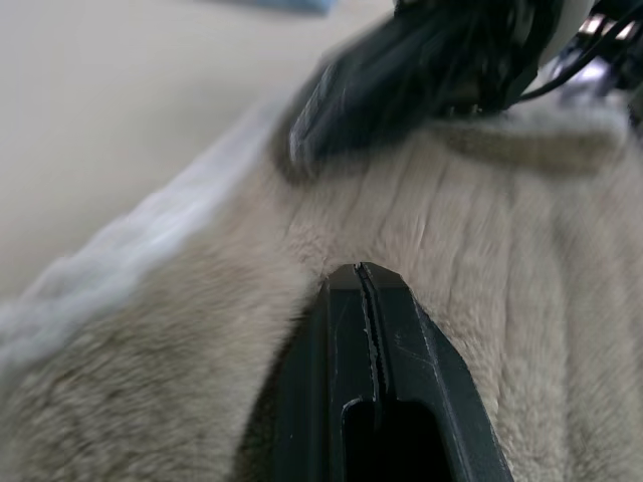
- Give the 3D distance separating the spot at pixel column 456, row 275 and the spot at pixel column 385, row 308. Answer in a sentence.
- From the spot at pixel column 456, row 275 to the spot at pixel column 385, row 308 it is 0.042 metres.
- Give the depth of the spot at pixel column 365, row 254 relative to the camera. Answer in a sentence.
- The estimated depth of the spot at pixel column 365, row 254 from the camera is 0.106 metres.
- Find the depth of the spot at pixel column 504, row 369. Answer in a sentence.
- The picture puts the spot at pixel column 504, row 369 at a depth of 0.086 metres.
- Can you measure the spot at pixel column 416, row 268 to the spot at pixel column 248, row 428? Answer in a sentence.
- The straight-line distance between the spot at pixel column 416, row 268 and the spot at pixel column 248, row 428 is 0.059 metres.
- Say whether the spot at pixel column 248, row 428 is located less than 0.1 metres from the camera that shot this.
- yes
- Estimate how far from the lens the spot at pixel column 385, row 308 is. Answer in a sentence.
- From the lens, the spot at pixel column 385, row 308 is about 0.071 metres away.
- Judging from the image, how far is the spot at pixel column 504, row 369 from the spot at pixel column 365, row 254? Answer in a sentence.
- A string stretched from the spot at pixel column 504, row 369 to the spot at pixel column 365, row 254 would measure 0.043 metres.
